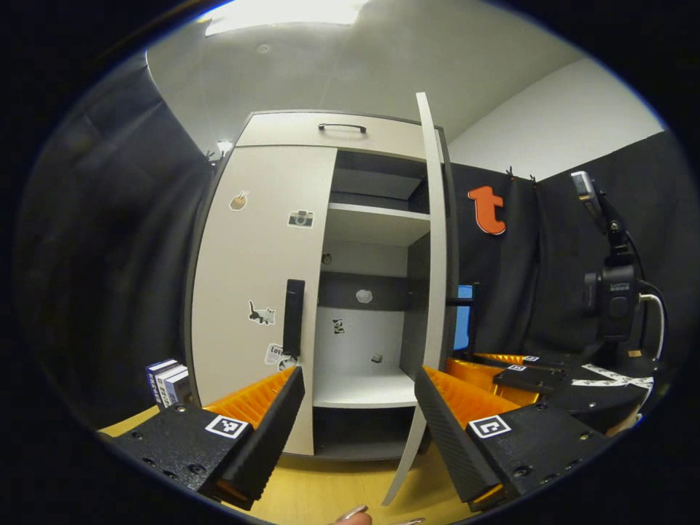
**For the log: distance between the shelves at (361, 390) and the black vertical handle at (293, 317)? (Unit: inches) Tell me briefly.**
11.6 inches

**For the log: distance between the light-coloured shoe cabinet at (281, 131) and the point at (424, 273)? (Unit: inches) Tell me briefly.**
21.1 inches

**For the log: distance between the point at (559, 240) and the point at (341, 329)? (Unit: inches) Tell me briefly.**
41.9 inches

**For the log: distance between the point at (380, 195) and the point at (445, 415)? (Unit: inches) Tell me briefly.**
28.7 inches

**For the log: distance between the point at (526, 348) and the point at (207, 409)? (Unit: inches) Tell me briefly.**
47.5 inches

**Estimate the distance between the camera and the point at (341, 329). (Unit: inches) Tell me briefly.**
Depth: 27.5 inches.

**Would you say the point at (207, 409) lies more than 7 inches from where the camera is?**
No.

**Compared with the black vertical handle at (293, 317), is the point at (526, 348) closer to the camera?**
No.

